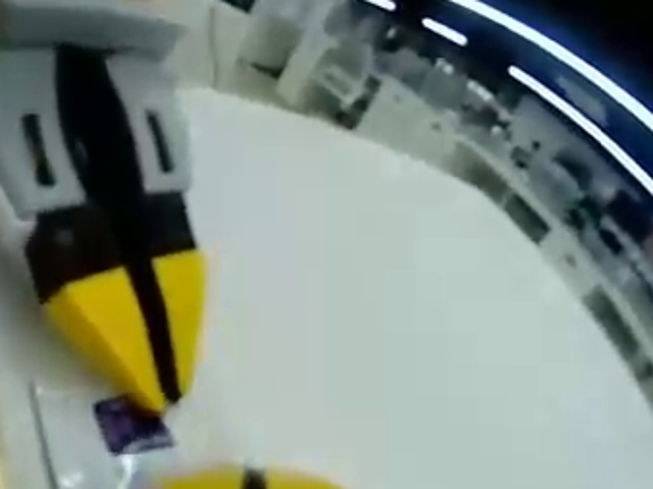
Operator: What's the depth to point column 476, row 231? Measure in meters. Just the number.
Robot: 0.556
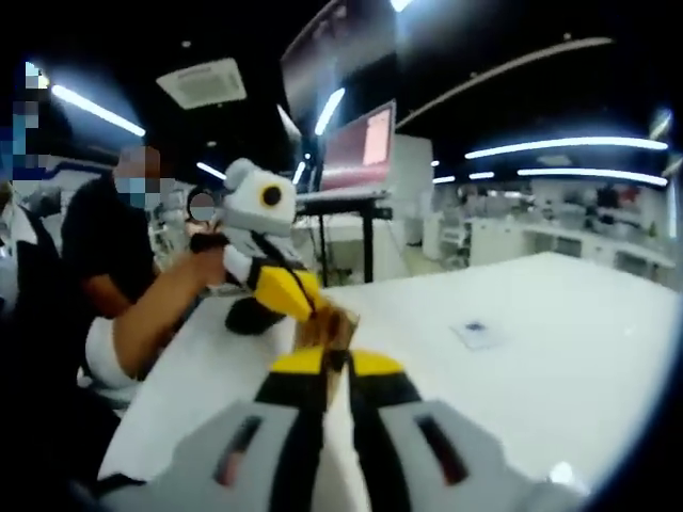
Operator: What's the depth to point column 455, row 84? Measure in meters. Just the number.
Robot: 2.153
